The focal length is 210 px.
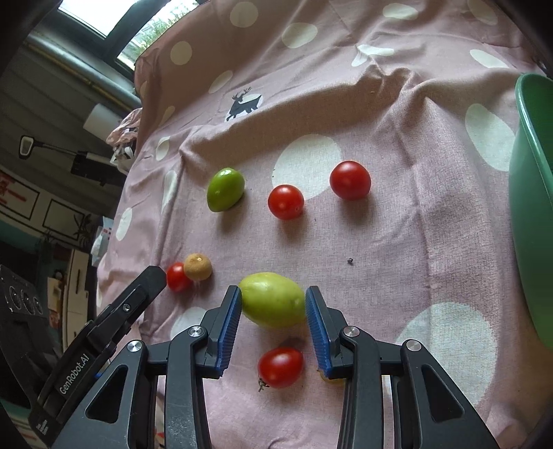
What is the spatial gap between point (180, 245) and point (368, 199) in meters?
0.195

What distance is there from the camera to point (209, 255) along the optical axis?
20.5cm

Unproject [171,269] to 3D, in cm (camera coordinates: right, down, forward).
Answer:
(-10.5, 3.2, 19.5)

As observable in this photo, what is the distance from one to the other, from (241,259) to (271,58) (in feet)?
1.116

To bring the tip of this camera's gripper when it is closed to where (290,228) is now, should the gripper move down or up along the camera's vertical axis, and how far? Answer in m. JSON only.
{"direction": "up", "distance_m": 0.043}

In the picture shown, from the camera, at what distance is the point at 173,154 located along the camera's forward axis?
0.324m

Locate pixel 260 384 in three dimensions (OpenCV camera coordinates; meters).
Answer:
(-0.010, 0.096, 0.114)

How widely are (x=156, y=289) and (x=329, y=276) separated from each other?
0.381ft

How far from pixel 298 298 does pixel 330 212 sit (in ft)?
0.228

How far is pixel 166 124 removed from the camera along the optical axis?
1.375ft

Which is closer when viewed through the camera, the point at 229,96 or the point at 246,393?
the point at 246,393

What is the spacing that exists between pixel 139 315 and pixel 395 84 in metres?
0.260

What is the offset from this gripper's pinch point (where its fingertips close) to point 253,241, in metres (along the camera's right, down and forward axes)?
(-0.020, -0.033, 0.054)

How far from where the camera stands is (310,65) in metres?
0.225

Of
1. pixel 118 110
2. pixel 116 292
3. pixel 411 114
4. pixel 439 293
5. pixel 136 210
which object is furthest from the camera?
pixel 118 110

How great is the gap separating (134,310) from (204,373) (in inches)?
2.70

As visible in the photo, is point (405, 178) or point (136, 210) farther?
point (136, 210)

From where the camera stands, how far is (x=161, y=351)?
0.066 metres

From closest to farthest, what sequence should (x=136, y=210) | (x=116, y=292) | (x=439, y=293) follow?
(x=439, y=293), (x=116, y=292), (x=136, y=210)

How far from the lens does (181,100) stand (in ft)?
1.394

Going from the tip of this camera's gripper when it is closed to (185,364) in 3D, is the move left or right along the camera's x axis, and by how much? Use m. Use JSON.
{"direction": "left", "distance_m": 0.031}

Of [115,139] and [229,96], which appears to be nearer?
[229,96]

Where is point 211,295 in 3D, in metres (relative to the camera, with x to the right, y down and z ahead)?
(-0.059, 0.054, 0.186)

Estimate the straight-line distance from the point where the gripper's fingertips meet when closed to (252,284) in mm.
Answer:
18

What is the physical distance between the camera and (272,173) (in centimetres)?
19.8

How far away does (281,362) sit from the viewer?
113mm

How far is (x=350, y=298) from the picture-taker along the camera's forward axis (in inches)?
4.98
